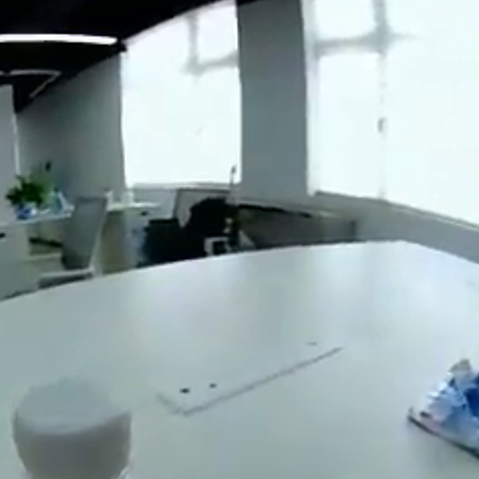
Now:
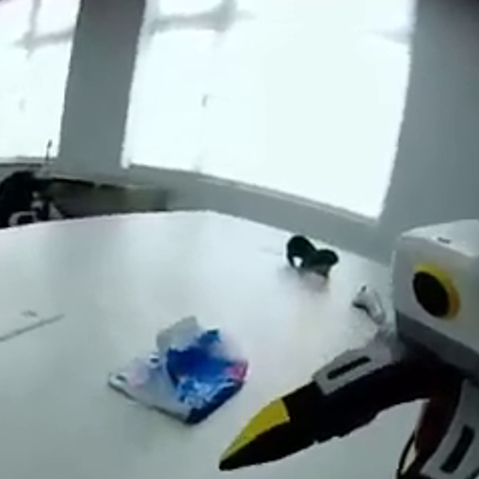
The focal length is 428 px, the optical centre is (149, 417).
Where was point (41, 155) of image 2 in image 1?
[224, 181]
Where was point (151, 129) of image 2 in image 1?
[333, 156]
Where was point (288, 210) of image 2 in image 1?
[477, 241]
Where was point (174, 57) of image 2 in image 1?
[342, 81]
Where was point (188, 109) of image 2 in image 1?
[366, 135]
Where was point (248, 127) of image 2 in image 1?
[426, 154]
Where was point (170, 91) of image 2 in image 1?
[345, 117]
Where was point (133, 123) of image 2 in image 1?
[314, 150]
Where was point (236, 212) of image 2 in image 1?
[424, 242]
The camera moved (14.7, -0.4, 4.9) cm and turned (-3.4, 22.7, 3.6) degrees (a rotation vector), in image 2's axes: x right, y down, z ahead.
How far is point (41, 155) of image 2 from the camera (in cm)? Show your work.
Match in image 1: (224, 181)
Lens distortion: too large to triangulate
Depth ≈ 293.3 cm
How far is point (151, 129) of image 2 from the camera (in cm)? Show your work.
Match in image 1: (333, 156)
Lens distortion: too large to triangulate
Depth ≈ 239.6 cm
